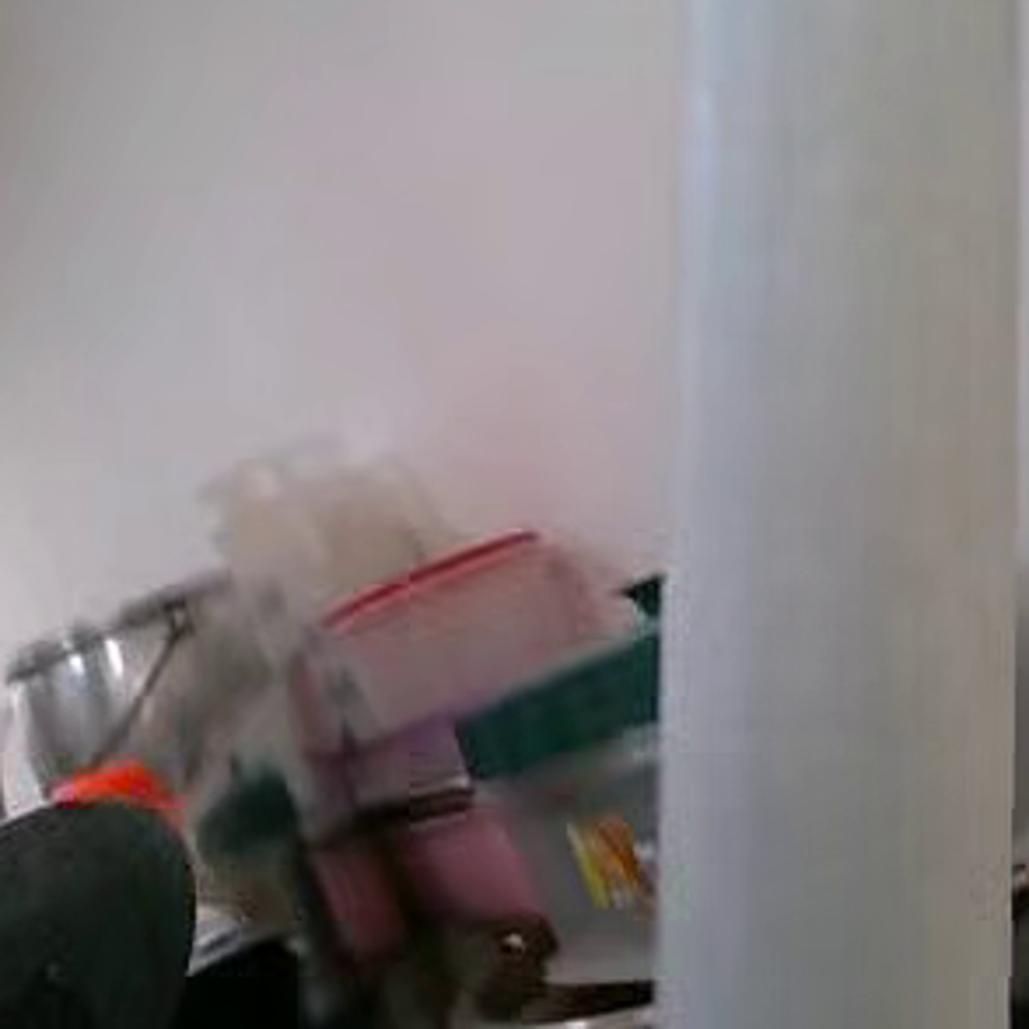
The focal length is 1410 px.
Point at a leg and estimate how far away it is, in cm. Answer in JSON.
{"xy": [838, 624], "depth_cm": 8.5}
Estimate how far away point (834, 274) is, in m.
0.08
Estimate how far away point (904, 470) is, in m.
0.08
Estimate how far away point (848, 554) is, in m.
0.09
